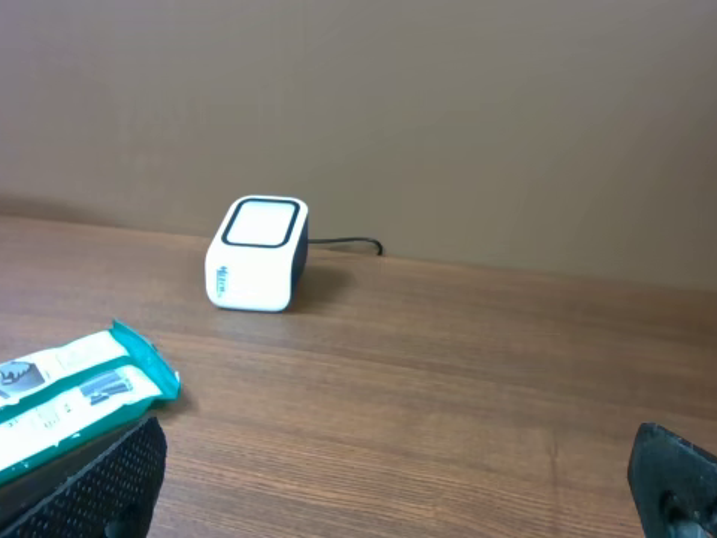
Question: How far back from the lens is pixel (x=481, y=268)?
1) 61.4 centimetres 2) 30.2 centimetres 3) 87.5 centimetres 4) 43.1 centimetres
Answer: 1) 61.4 centimetres

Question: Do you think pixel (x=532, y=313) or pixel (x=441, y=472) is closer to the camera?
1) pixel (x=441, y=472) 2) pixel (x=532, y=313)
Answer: 1) pixel (x=441, y=472)

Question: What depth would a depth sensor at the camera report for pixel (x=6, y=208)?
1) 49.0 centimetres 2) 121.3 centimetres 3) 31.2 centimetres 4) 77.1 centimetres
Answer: 4) 77.1 centimetres

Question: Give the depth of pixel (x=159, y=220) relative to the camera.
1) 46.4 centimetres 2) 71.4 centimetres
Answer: 2) 71.4 centimetres

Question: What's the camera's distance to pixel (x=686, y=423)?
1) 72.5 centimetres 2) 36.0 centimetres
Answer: 2) 36.0 centimetres

